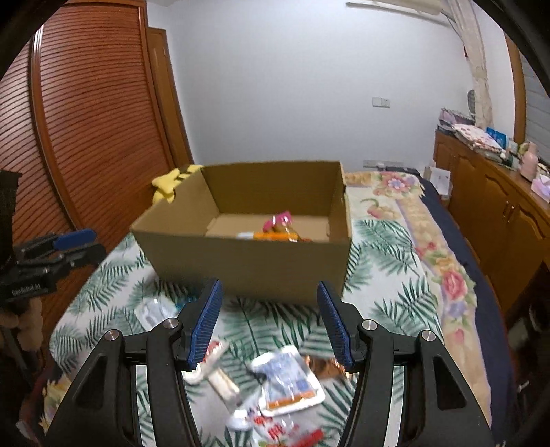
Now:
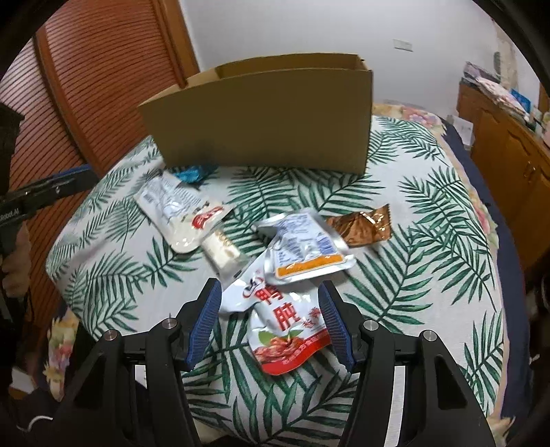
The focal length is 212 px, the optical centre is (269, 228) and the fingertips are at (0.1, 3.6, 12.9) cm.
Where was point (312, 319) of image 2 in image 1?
[293, 431]
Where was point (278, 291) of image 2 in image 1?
[270, 417]
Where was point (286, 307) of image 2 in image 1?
[275, 426]
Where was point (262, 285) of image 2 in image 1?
[258, 413]
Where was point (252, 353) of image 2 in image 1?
out of view
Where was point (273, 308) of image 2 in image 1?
[266, 428]
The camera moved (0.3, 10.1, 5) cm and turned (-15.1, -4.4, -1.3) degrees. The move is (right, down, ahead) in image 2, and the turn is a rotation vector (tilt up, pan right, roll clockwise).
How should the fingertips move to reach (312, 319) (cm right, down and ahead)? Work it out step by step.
Same point in image 1: (293, 431)
Lens distortion: too large to triangulate
Estimated depth ≈ 12.2 cm
Right of the camera ≈ 2.7 cm
Down from the camera ≈ 5.7 cm
From the fingertips = (right, down, depth) - fingertips = (2.7, 5.7, 12.2) - (0.1, 3.6, 12.9) = (2.6, 2.1, -0.7) cm
Is that point where the fingertips would close? no
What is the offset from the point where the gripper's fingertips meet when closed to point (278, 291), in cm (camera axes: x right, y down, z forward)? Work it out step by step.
Same point in image 1: (270, 417)
Lens distortion: too large to triangulate
Estimated depth ≈ 13.9 cm
Right of the camera ≈ 0.6 cm
Down from the camera ≈ 4.3 cm
From the fingertips = (right, down, depth) - fingertips = (0.6, 4.3, 13.9) - (0.1, 3.6, 12.9) = (0.5, 0.7, 1.0) cm
Is that point where the fingertips would close? maybe
